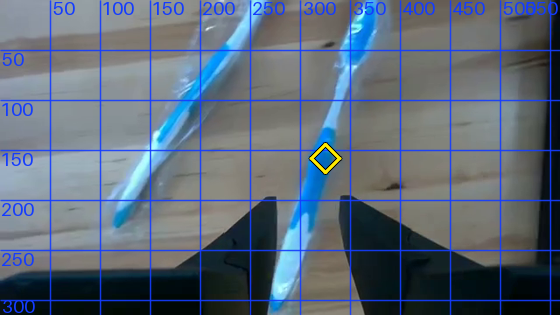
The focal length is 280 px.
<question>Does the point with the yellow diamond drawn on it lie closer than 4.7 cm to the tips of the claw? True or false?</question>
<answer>False</answer>
